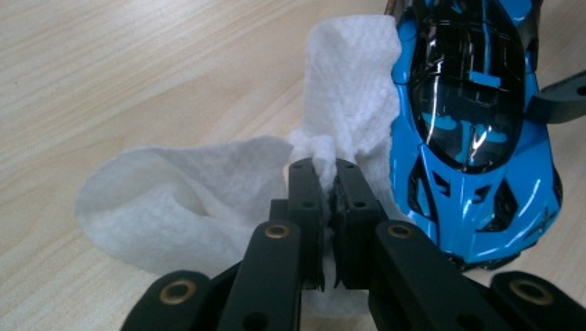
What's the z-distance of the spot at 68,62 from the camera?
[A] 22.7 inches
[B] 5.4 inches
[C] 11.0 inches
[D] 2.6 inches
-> [B] 5.4 inches
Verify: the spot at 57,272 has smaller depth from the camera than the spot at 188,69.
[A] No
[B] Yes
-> [B] Yes
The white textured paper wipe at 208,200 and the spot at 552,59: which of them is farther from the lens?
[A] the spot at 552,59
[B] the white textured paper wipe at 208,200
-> [A] the spot at 552,59
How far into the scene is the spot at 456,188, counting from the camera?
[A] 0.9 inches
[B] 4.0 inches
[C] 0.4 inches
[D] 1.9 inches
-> [B] 4.0 inches
